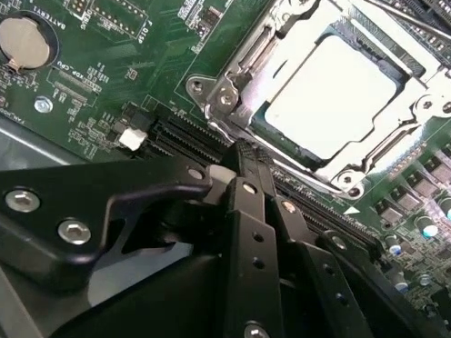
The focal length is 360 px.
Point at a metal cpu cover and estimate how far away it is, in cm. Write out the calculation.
Position in the image: (333, 102)
Endpoints: (278, 157), (384, 12)
Size in the image = √((384 − 278)² + (157 − 12)²) = 180 px
Physical size ≈ 7.1 cm
Distance = focal length × physical size / size in the image = 360 × 7.1 / 180 = 14.2 cm
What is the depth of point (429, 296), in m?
0.225
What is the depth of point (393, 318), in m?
0.092
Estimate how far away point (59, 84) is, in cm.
15.5
